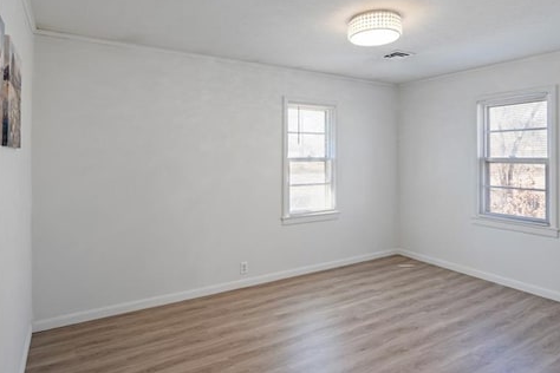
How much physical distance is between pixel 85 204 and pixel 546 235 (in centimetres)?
465

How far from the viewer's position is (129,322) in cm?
351

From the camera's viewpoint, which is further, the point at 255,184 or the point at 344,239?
the point at 344,239

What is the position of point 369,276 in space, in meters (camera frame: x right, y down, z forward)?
(1.10, 1.11, 4.80)

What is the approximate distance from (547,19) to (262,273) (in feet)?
12.0

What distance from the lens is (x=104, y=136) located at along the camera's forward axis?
138 inches

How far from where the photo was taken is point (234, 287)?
4352 millimetres

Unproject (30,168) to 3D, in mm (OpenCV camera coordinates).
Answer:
(-2062, -155, 3136)

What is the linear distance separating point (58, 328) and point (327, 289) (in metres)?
2.64

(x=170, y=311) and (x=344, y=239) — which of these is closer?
(x=170, y=311)

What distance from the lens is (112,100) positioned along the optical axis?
3533 millimetres

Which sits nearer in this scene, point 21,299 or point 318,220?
point 21,299

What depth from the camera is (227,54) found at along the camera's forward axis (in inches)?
156

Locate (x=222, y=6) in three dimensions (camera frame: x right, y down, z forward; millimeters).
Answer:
(-414, -1304, 2684)

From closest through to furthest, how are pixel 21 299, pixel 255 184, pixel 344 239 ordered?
pixel 21 299
pixel 255 184
pixel 344 239

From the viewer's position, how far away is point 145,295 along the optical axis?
3835 mm

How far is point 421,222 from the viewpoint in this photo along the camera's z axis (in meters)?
5.50

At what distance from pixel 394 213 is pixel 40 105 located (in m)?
4.69

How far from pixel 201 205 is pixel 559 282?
3809 millimetres

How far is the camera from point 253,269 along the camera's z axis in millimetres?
4511

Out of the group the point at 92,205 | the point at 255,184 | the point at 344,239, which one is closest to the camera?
the point at 92,205

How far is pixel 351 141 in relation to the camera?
528 centimetres

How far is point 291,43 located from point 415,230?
3.40 metres
